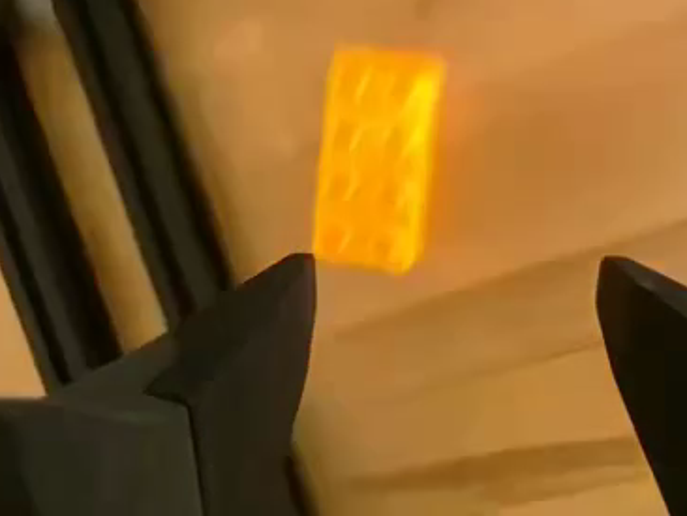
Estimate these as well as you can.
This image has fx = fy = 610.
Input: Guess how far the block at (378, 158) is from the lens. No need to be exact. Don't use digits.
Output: nineteen centimetres
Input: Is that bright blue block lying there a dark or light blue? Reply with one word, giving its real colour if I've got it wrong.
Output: Orange
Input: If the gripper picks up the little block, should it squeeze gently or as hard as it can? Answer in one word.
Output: Gently
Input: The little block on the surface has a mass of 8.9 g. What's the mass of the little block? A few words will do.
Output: It is 8.9 g.
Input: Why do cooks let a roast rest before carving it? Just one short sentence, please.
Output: Resting helps the meat keep more of its juices when it is cut.
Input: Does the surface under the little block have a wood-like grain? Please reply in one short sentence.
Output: Yes, the surface shows a wood-like grain.
